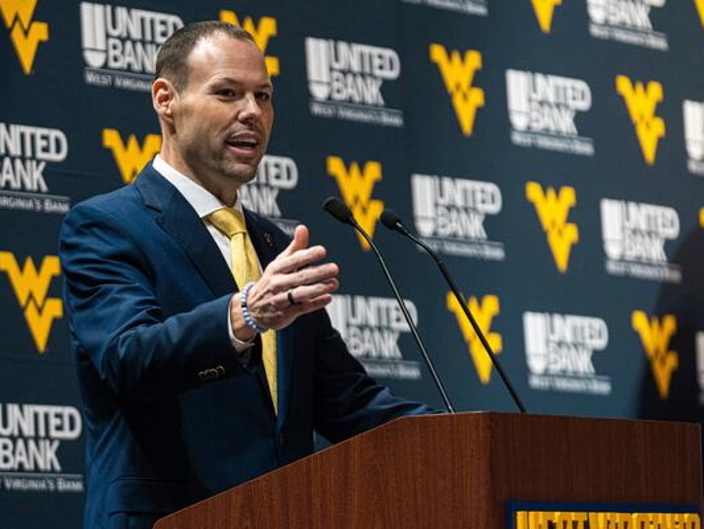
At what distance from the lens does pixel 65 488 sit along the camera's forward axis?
8064 mm

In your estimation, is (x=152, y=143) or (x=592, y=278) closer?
(x=152, y=143)

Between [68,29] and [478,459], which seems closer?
[478,459]

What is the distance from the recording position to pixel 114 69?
866 centimetres

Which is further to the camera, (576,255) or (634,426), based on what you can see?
(576,255)

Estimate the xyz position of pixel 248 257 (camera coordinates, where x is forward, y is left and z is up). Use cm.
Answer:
(604, 24, 2)

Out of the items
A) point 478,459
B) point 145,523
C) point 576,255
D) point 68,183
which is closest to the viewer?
point 478,459

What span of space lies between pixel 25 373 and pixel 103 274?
2690mm

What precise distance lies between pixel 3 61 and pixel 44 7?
11.3 inches

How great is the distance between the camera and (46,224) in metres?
8.26

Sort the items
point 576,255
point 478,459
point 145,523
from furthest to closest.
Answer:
point 576,255
point 145,523
point 478,459

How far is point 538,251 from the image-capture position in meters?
10.7

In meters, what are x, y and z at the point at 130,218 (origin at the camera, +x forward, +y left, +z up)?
(5.75, 0.50, 0.10)

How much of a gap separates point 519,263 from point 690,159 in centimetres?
161

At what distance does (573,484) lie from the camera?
4.54 meters

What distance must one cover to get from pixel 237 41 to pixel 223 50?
0.06 metres

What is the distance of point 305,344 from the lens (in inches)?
243

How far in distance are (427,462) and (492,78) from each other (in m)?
6.48

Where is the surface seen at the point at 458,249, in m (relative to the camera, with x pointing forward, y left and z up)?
(10.23, -0.42, 0.06)

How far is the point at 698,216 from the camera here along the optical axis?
11.8 metres

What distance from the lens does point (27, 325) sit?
26.7 feet

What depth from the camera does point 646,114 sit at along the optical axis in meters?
11.7

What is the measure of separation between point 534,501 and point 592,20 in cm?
730
